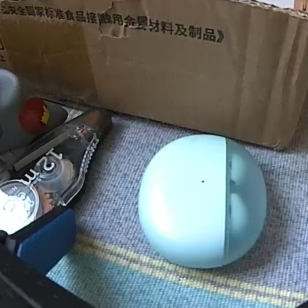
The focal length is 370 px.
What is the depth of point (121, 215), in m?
0.154
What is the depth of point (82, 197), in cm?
16.0
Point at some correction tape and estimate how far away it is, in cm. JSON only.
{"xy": [45, 179], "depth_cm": 15.2}
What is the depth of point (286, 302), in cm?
12.8
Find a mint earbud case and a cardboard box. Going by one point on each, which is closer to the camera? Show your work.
Mint earbud case: at (203, 199), depth ≈ 12.7 cm
Cardboard box: at (159, 65), depth ≈ 15.5 cm
Comparison: 12.7 < 15.5
Closer to the camera: mint earbud case
